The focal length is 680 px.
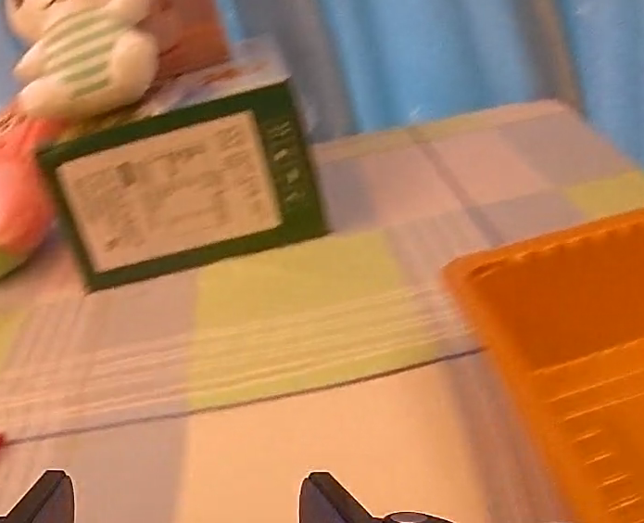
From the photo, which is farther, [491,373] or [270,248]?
[270,248]

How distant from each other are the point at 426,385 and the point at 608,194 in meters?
0.253

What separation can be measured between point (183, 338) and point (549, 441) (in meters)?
0.288

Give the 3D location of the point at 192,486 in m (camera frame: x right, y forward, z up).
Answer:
(-0.064, 0.340, -0.115)

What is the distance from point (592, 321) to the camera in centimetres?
36.0

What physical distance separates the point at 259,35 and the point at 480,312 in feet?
1.634

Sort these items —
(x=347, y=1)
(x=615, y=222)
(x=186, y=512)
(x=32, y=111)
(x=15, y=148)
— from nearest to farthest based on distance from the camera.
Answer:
(x=186, y=512)
(x=615, y=222)
(x=32, y=111)
(x=15, y=148)
(x=347, y=1)

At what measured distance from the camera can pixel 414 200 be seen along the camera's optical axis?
57.6cm

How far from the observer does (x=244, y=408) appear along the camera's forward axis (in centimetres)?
38.7

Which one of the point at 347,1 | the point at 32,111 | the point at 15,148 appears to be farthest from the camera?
the point at 347,1

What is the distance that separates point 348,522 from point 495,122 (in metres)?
0.649

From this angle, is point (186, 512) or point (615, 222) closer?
point (186, 512)

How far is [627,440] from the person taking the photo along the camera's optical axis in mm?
307

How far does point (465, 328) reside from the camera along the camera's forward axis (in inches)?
16.10

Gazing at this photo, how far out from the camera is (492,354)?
28.7cm

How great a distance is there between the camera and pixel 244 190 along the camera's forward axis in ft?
1.721

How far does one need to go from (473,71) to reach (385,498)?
0.622m

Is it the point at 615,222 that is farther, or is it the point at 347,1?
the point at 347,1

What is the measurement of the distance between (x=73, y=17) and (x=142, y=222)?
0.172 metres

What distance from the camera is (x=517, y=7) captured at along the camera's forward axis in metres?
0.707

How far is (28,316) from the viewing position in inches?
21.13

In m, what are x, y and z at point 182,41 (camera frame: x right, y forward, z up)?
(-0.120, 0.601, 0.200)

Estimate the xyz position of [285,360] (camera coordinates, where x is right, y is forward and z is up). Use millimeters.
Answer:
(-21, 418, -59)
